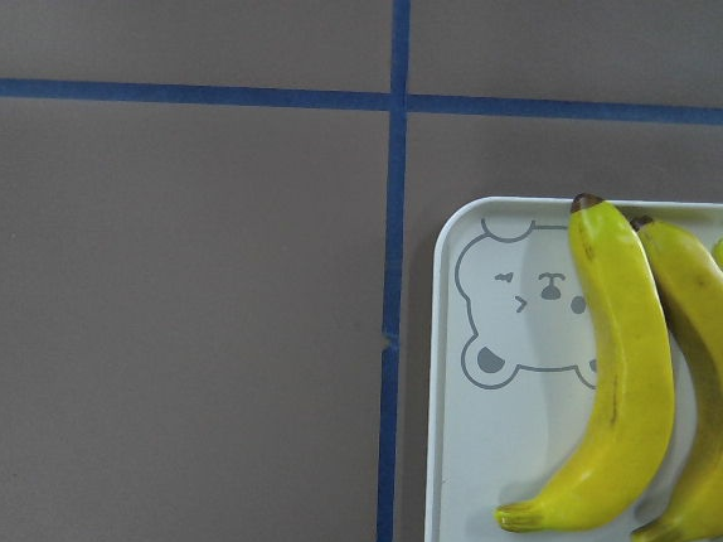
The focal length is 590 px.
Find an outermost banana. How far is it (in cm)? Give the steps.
Position in the image: (617, 456)
Endpoints: (569, 529), (640, 245)
Apparent size = sqrt((640 - 569)^2 + (529 - 245)^2) = 293 px
True size ≈ 16.2 cm
Depth = focal length * true size / apparent size = 590 * 16.2 / 293 = 32.6 cm
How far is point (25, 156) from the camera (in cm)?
32.2
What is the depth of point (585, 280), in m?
0.32
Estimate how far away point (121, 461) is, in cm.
33.8
